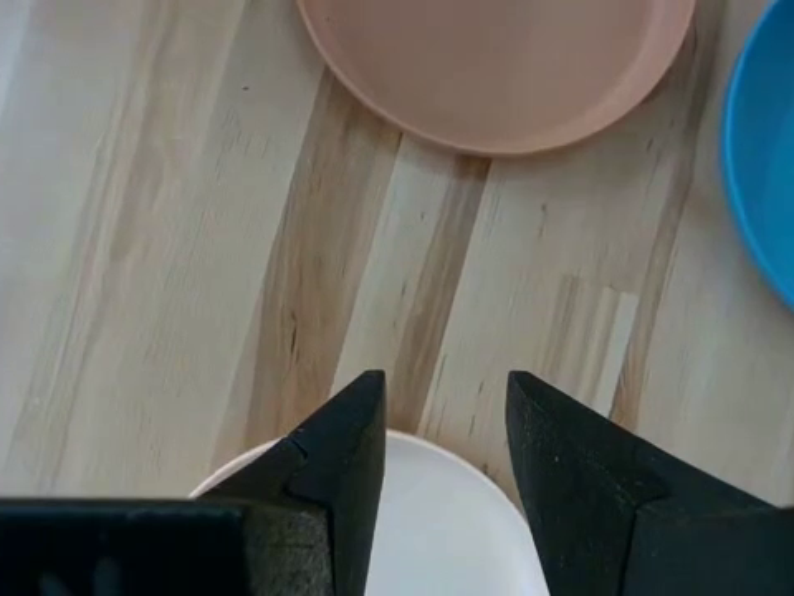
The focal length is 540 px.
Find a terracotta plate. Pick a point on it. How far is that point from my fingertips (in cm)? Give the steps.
Where the fingertips would meet: at (453, 396), depth ≈ 11.0 cm
Terracotta plate: at (502, 76), depth ≈ 25.8 cm
Ahead = object depth - fingertip depth = 25.8 - 11.0 = 14.8 cm
Right of the fingertips ≈ 3.7 cm
Down from the fingertips ≈ -12.8 cm
Total distance = √(ahead² + right² + down²) = √(14.8² + 3.7² + (-12.8)²) = 19.9 cm
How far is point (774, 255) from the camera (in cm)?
25.8
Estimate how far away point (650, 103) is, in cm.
26.4
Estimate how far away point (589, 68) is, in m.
0.261
